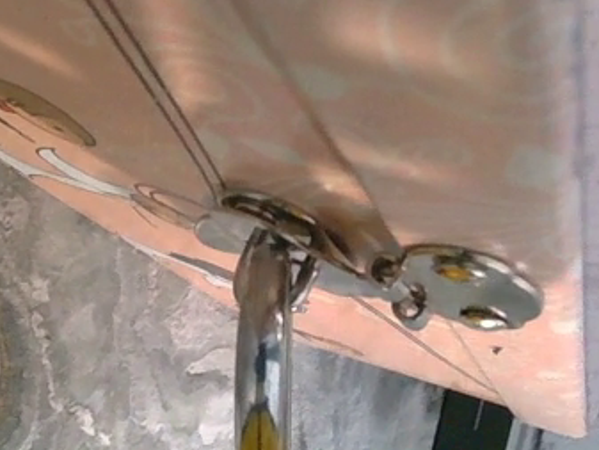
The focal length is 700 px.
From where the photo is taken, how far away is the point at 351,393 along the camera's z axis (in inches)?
10.78

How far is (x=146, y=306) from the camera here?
0.485ft

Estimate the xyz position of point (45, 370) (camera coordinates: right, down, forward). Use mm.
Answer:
(-47, 27, 124)

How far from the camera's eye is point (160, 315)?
0.502ft

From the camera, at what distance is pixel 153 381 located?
155 mm

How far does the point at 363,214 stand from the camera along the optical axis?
0.065 m

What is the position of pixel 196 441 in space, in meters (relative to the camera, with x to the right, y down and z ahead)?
(-0.027, 0.056, 0.177)

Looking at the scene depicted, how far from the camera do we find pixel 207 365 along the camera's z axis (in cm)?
17.4

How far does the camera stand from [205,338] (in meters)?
0.171

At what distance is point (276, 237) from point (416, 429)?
0.331 meters

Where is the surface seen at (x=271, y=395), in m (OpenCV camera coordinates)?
(-0.003, 0.015, 0.062)

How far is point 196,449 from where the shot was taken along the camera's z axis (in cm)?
17.8

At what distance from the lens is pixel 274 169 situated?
0.205ft
